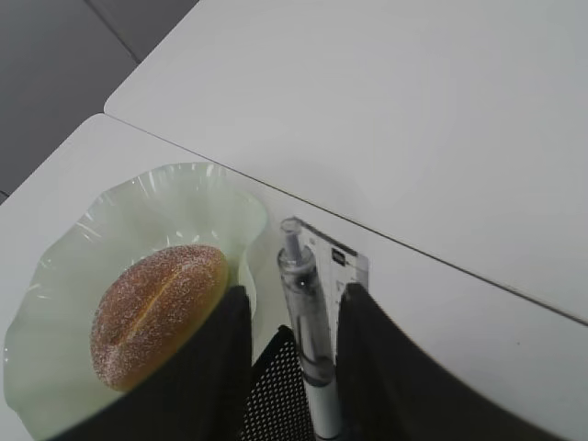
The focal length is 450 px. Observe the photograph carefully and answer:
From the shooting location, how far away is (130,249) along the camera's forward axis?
40.9 centimetres

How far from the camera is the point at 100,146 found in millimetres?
583

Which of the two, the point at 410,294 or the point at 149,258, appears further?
the point at 149,258

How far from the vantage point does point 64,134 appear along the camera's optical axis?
1028mm

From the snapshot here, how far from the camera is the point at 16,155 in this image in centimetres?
98.0

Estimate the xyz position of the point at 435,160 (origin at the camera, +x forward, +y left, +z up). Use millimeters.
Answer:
(347, -107, 33)

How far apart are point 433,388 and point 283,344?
129 millimetres

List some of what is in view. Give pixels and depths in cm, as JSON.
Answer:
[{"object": "pen", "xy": [308, 326], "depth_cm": 11.3}]

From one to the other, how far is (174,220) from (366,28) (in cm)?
28.4

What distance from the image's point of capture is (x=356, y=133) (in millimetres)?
399

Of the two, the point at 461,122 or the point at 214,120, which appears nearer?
the point at 461,122

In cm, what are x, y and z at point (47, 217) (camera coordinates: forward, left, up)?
(53.7, 29.4, -1.7)

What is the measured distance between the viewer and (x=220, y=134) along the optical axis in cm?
48.8

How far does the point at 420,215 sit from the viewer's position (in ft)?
1.07

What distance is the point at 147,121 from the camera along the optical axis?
0.57 m

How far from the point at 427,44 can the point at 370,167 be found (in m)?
0.14

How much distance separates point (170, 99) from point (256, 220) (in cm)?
31.5

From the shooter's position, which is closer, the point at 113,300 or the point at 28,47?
the point at 113,300
